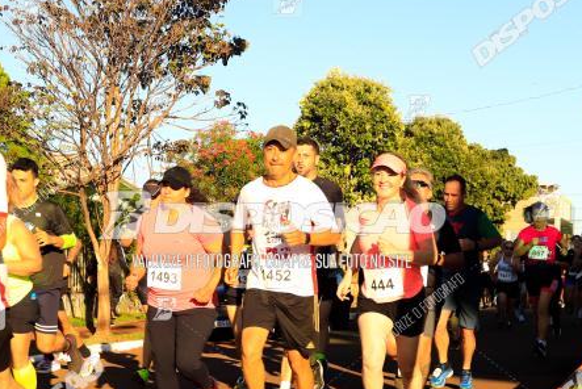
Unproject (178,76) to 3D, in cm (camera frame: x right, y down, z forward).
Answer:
(-232, -240, 1953)

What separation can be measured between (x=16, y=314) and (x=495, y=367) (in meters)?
6.71

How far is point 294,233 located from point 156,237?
67.6 inches

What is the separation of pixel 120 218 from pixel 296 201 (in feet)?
49.4

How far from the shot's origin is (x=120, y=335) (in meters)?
17.6

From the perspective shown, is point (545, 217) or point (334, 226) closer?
point (334, 226)

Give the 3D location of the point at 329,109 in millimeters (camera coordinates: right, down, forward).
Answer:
(2150, -4769, 53747)

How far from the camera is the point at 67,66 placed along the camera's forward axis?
1869cm

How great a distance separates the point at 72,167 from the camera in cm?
1966

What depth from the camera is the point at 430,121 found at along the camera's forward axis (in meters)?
66.8

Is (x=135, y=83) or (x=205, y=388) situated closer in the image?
(x=205, y=388)

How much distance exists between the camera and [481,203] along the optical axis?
2767 inches

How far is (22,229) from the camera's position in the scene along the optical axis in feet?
16.7

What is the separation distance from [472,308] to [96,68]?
1082 cm

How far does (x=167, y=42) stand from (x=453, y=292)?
10.6 meters

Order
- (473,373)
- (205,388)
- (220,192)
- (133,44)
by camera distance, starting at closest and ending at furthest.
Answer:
(205,388), (473,373), (133,44), (220,192)

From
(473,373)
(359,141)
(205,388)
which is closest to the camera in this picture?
(205,388)

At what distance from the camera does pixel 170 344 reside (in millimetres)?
7381

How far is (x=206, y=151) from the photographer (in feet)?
78.5

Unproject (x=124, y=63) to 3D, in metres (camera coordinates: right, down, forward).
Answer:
(-3.30, -2.58, 18.87)

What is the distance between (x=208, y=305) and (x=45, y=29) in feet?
40.6

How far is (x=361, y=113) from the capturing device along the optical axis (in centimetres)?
5308

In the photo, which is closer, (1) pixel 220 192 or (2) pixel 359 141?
(1) pixel 220 192
